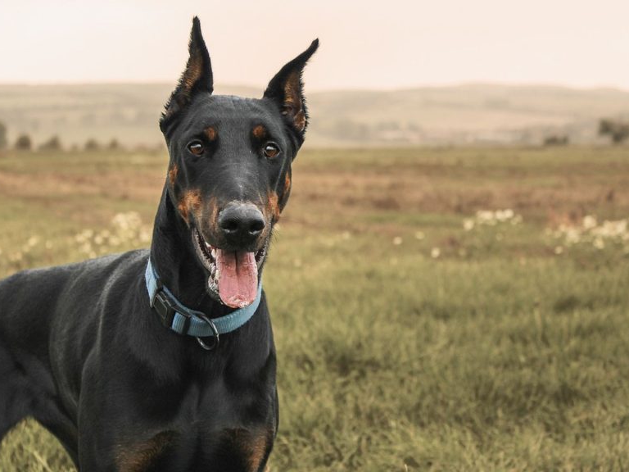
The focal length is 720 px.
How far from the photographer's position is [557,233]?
1101cm

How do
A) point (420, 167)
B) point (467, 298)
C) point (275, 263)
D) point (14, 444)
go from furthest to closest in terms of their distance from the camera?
point (420, 167) → point (275, 263) → point (467, 298) → point (14, 444)

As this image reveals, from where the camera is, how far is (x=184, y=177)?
9.47ft

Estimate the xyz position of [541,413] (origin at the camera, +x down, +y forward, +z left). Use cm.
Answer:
(119, 491, -153)

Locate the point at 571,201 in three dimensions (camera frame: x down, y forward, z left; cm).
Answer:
(-94, 1966, -689)

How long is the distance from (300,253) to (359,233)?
11.7ft

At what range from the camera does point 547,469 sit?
4.16 m

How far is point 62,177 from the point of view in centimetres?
3370

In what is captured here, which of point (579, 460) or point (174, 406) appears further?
point (579, 460)

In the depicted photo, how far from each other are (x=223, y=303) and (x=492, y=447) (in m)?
2.39

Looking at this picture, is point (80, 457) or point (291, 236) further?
point (291, 236)

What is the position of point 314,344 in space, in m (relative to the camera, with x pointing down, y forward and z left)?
(0.91, 6.01, 0.00)

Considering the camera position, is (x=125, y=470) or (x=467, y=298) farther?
(x=467, y=298)

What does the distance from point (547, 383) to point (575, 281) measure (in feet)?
10.3

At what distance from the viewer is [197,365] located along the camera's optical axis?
287 centimetres

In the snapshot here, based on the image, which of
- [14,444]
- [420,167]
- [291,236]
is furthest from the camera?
[420,167]

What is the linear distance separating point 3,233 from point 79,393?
35.8ft

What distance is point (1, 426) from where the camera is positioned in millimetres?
3297

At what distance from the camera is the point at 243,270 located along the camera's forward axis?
2744 millimetres

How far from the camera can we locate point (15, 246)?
429 inches

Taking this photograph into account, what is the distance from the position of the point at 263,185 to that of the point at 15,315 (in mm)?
1536

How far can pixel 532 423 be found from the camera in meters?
4.76

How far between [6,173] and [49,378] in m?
36.6
